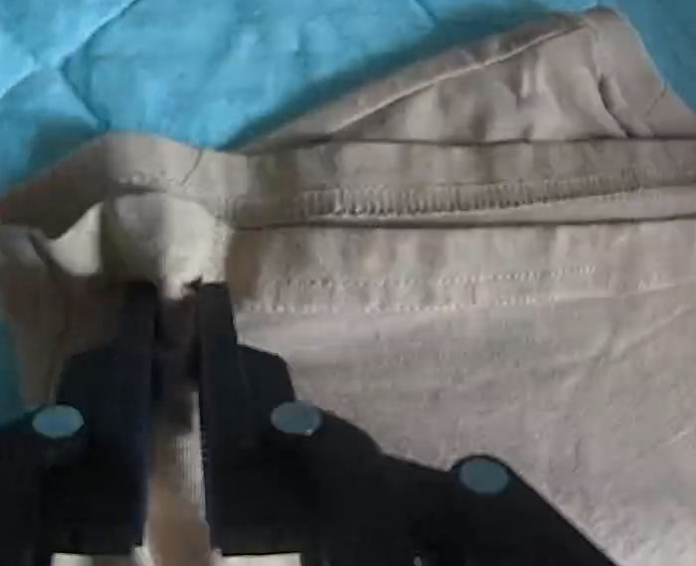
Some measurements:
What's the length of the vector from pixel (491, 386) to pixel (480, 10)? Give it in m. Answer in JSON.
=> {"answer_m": 0.10}
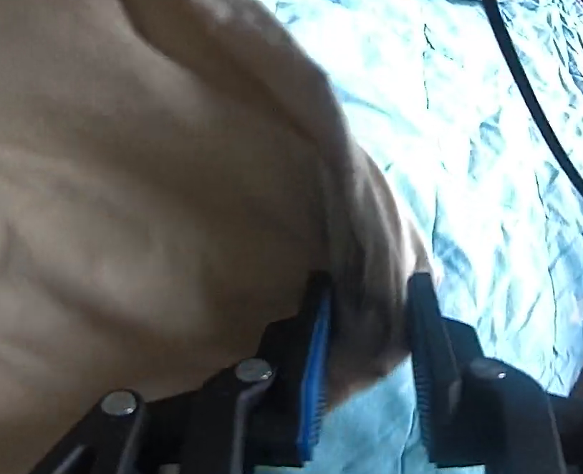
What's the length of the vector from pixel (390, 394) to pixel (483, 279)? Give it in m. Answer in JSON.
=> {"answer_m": 0.08}
